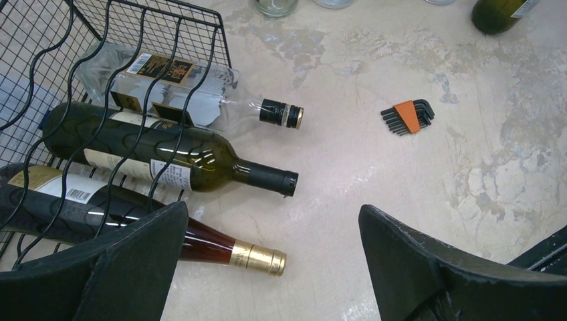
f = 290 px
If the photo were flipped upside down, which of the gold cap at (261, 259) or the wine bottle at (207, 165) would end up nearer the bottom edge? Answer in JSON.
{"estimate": "the wine bottle"}

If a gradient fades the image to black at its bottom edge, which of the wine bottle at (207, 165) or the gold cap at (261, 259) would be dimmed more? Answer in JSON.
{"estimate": "the gold cap"}

